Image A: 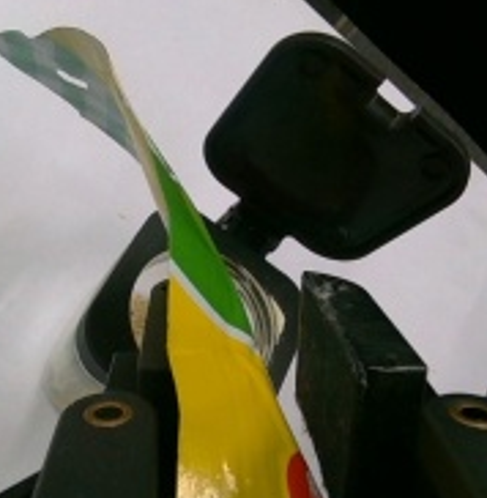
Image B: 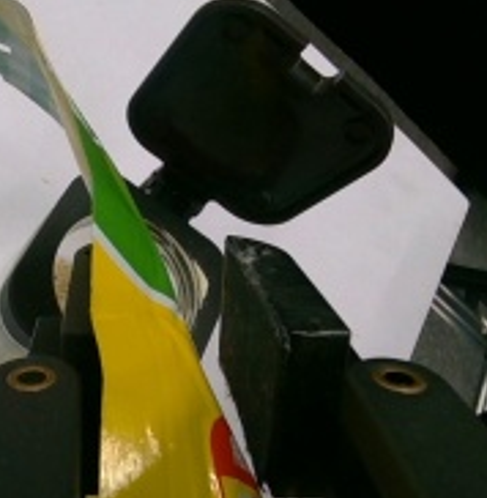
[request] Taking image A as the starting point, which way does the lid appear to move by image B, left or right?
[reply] left
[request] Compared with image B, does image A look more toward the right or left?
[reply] left
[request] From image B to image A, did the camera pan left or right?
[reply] left
